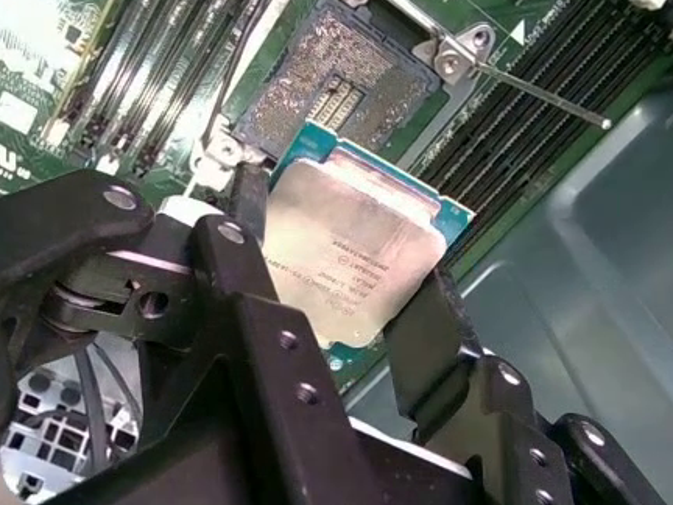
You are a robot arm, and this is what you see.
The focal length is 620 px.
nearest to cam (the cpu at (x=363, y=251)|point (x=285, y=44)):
the cpu at (x=363, y=251)
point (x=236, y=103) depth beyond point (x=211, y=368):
13.5 centimetres
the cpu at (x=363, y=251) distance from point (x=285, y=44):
10.1 centimetres
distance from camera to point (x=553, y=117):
23.3 centimetres
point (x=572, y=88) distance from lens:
22.7 centimetres
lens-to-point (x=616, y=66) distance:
22.6 centimetres
